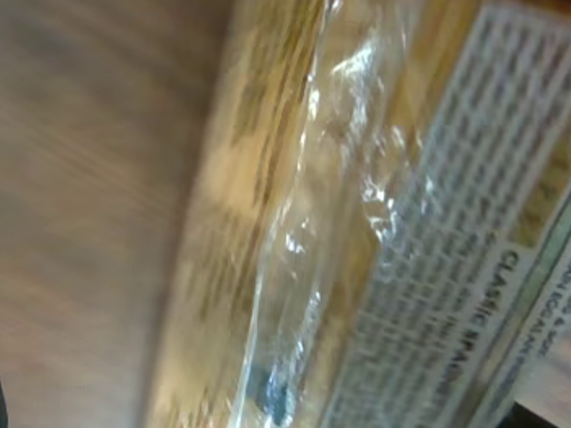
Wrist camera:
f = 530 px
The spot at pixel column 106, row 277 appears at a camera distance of fourteen centimetres.
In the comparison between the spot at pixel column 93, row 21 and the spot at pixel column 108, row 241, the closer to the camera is the spot at pixel column 93, row 21.
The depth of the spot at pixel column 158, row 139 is thirteen centimetres.
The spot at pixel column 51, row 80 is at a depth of twelve centimetres.
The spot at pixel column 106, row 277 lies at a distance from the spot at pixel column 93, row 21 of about seven centimetres.
